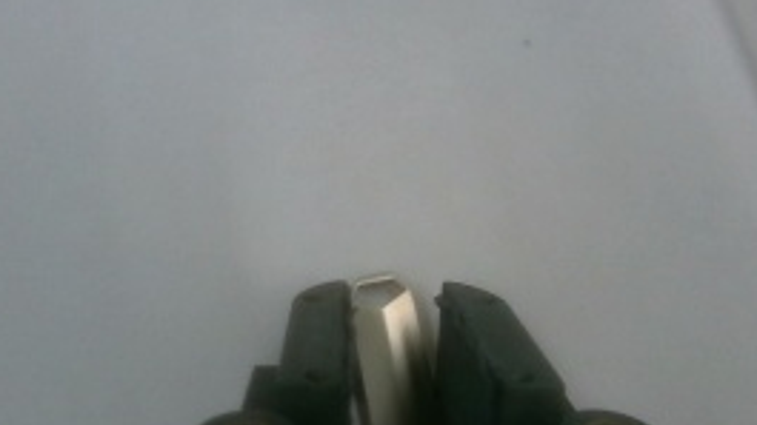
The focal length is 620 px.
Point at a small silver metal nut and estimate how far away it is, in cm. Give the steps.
Position in the image: (398, 383)
Edge pixels: (364, 389), (432, 381)
Size in the image = sqrt((432 - 364)**2 + (389 - 381)**2) = 68 px
Physical size ~ 1.1 cm
Distance = focal length * physical size / size in the image = 620 * 1.1 / 68 = 10.0 cm
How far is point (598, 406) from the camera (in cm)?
11.3
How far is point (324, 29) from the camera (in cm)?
13.1
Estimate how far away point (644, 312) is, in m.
0.118
